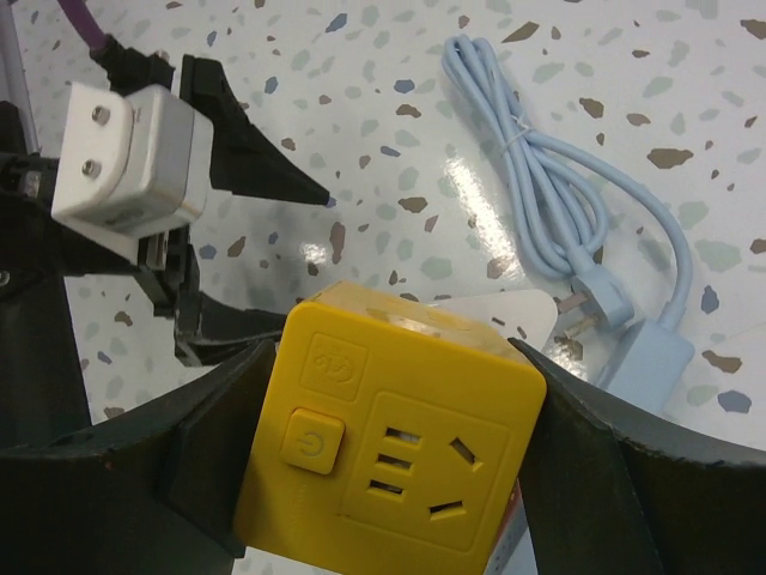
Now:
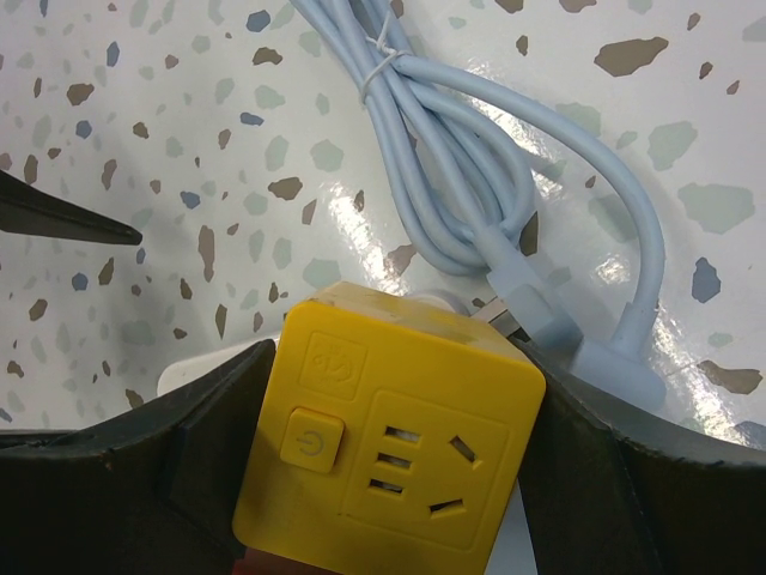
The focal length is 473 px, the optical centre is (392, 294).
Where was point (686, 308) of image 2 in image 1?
[696, 316]
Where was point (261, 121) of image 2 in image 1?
[398, 154]
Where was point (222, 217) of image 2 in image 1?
[354, 217]
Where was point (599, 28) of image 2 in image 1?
[650, 137]
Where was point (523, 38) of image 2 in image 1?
[601, 135]
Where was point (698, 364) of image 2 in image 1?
[702, 352]
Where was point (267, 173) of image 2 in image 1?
[398, 191]
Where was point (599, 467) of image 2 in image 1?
on the gripper
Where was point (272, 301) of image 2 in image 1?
[391, 284]
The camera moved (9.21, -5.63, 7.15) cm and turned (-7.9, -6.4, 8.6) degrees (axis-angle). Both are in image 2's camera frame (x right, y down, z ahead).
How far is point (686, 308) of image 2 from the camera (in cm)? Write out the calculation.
Same point in image 1: (696, 316)
Lens distortion: small
With the camera's turn undone = (696, 316) rotated by (7.9, 6.4, -8.6) degrees = (775, 195)
Disparity in y = 195 - 308 = -113 px
Pixels from centre = 195 - 294 = -99 px
Depth = (focal length * move down - pixels from centre * move ahead) / disparity = (473 * (-5.63) - (-99) * 7.15) / (-113) = (-2662.99 - (-707.85)) / (-113) = -1955.14 / (-113) = 17.3 cm
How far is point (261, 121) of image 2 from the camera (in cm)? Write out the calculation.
Same point in image 1: (398, 154)
Lens distortion: small
With the camera's turn undone = (398, 154) rotated by (7.9, 6.4, -8.6) degrees = (425, 75)
Disparity in x = 425 - 261 = 164 px
Pixels from centre = 425 - 392 = 33 px
Depth = (focal length * move right - pixels from centre * move ahead) / disparity = (473 * 9.21 - 33 * 7.15) / 164 = (4356.33 - 235.95) / 164 = 4120.38 / 164 = 25.1 cm
